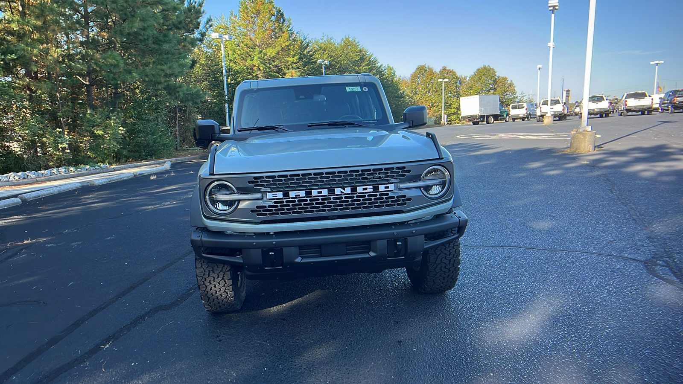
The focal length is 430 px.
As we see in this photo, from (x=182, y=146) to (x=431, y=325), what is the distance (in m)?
26.8

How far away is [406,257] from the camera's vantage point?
9.48ft

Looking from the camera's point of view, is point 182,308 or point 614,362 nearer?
point 614,362

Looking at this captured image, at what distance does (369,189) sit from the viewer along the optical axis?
289 cm

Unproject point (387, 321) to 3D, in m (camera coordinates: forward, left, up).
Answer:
(3.25, -0.35, -0.98)

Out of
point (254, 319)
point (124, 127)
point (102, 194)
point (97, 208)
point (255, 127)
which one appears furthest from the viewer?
point (124, 127)

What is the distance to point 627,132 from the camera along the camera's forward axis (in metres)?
18.6

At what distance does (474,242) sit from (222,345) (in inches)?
127

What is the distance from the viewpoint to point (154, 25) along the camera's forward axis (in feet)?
54.8

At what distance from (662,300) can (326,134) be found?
9.76 ft

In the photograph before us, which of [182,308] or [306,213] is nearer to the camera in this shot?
[306,213]

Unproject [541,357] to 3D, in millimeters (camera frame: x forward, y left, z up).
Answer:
(2691, -1250, -1034)

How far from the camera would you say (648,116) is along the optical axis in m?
33.5

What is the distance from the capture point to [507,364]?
2.63 m

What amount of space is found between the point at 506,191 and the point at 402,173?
5704 millimetres

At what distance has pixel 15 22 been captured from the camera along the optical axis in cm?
1288

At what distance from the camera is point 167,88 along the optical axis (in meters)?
18.6

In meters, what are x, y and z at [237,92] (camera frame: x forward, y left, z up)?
(4.69, 1.12, 1.08)

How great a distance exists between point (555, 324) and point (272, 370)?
2012 millimetres

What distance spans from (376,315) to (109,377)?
6.11ft

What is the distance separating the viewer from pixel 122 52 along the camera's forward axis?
1716 centimetres

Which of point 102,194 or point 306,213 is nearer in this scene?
point 306,213

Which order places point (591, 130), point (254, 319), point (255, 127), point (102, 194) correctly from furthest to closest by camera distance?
point (591, 130)
point (102, 194)
point (255, 127)
point (254, 319)
